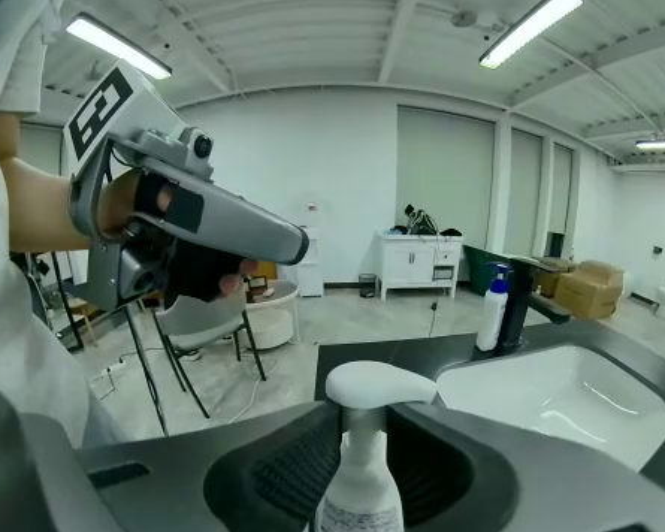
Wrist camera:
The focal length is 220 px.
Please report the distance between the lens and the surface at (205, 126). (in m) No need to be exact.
2.75
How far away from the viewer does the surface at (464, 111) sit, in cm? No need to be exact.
263
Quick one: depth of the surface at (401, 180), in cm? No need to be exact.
295
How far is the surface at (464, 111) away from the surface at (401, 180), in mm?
1446
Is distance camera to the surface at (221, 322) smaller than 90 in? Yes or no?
Yes.
